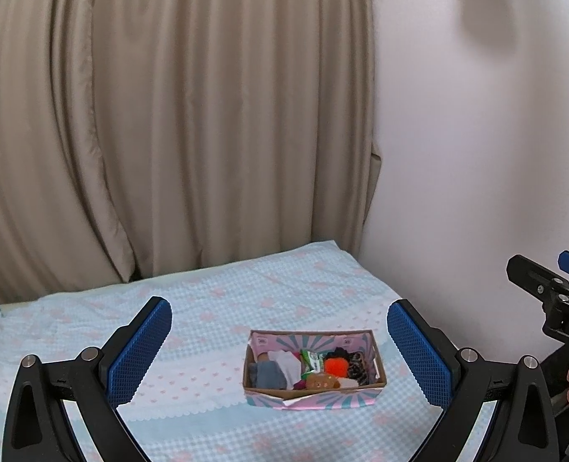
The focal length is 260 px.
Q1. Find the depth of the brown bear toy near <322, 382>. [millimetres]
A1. 486 millimeters.

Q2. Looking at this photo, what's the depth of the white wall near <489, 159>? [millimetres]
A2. 553 millimeters.

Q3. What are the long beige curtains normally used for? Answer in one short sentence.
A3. They are used to block light and give privacy.

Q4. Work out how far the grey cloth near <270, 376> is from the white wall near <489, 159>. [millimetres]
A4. 818 millimeters.

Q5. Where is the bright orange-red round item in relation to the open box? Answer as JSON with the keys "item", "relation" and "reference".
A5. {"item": "orange-red round item", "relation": "in", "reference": "open box"}

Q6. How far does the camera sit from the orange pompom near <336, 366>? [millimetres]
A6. 542 millimeters.

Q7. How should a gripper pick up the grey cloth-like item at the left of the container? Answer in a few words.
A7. Pinch a fold and lift gently.

